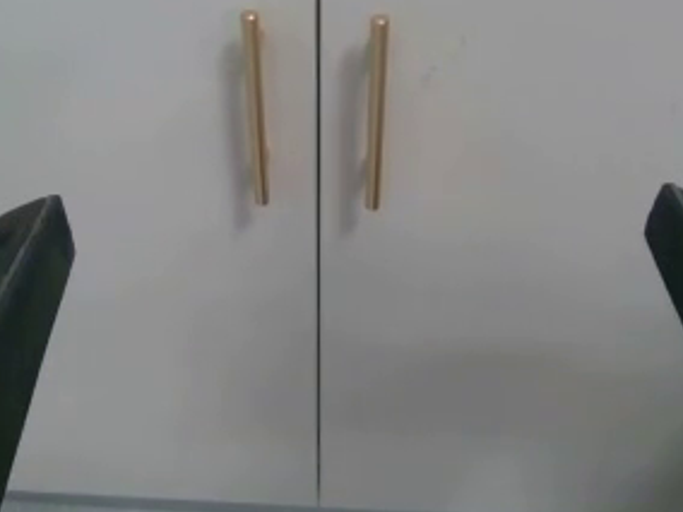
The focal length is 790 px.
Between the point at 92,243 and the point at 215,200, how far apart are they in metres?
0.12

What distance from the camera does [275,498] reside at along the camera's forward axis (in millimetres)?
918

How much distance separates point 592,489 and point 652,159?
1.497 feet

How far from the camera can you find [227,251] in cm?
65.2

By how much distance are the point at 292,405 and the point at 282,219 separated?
0.24 metres

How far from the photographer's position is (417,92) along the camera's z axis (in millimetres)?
549

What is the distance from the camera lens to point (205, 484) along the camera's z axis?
0.90 metres

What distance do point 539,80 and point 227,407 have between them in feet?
1.49

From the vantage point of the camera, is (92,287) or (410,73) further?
(92,287)

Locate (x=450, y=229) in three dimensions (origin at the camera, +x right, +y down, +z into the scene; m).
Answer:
(0.085, -0.021, 0.634)

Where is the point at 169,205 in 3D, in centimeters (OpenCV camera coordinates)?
(-13.8, -4.0, 61.9)

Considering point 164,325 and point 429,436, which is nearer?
point 164,325

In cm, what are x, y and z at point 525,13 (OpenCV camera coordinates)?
(11.7, -15.6, 50.8)

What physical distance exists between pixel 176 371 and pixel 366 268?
0.23 metres

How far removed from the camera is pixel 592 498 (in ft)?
2.98

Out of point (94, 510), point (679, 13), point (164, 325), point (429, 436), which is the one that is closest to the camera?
point (679, 13)

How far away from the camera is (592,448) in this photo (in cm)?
84.1

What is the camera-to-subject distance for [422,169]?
0.59 metres

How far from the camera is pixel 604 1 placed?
50.2 cm

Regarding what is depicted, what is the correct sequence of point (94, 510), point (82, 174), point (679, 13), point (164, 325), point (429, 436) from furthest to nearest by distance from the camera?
point (94, 510)
point (429, 436)
point (164, 325)
point (82, 174)
point (679, 13)

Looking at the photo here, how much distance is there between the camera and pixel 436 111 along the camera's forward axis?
0.56 meters

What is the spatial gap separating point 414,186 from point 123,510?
2.215 feet
